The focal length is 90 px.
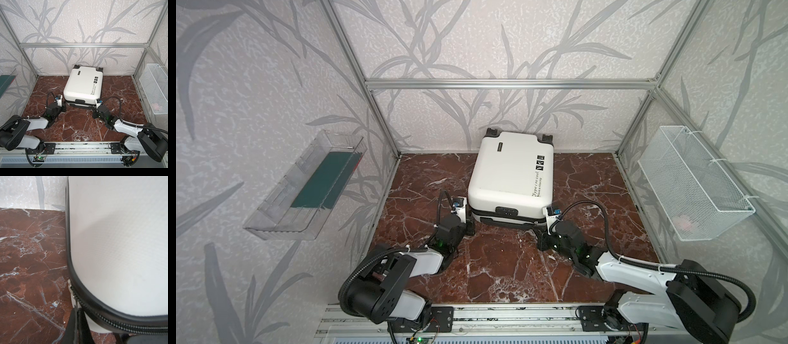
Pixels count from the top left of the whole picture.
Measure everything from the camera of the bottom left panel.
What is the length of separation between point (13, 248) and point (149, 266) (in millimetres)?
281

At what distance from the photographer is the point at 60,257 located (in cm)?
24.3

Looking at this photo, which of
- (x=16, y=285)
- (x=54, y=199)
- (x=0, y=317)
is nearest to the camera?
(x=0, y=317)

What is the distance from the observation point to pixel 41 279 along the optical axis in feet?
0.643

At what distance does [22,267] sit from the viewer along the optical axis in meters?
0.204

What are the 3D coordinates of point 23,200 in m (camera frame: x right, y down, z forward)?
(-0.248, -0.228, 0.372)

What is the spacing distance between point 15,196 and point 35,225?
17.5cm

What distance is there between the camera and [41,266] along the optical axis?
0.214 metres

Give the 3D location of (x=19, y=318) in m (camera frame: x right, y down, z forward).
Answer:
(-0.105, 0.088, 0.148)

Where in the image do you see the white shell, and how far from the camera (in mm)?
(133,248), 51 mm

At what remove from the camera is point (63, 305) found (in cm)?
17.3

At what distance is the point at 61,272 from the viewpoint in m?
0.216

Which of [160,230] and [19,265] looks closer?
[160,230]

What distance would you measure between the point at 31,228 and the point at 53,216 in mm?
106

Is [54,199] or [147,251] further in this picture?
[54,199]

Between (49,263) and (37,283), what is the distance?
55 mm

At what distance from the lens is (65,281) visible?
8.05 inches

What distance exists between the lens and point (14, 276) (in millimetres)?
188
